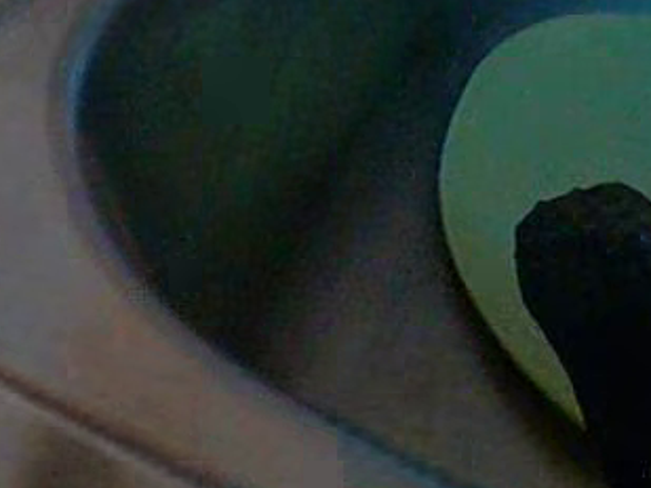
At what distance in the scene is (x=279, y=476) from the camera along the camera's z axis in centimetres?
10.5

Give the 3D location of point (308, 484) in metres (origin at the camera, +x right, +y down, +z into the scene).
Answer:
(-0.002, 0.029, 0.105)

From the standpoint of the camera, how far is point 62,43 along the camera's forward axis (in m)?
0.180

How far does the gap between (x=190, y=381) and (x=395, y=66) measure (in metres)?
0.249

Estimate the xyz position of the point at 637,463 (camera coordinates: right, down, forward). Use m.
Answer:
(0.029, 0.021, 0.087)

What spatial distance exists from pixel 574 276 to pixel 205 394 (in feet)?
0.162

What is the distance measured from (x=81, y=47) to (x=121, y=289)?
3.13 inches

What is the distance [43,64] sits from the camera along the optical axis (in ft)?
0.570

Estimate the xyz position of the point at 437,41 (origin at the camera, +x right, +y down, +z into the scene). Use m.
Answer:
(0.047, -0.088, 0.360)

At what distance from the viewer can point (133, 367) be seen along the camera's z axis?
11.6 centimetres

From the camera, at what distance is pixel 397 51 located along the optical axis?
1.119 ft

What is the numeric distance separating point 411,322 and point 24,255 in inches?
7.90

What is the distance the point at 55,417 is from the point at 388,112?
252 millimetres

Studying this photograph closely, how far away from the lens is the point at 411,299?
1.045 ft

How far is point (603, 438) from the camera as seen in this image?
0.304 feet

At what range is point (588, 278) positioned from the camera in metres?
0.095

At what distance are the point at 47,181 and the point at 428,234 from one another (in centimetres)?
20.9

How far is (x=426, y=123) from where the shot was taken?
35.6 cm
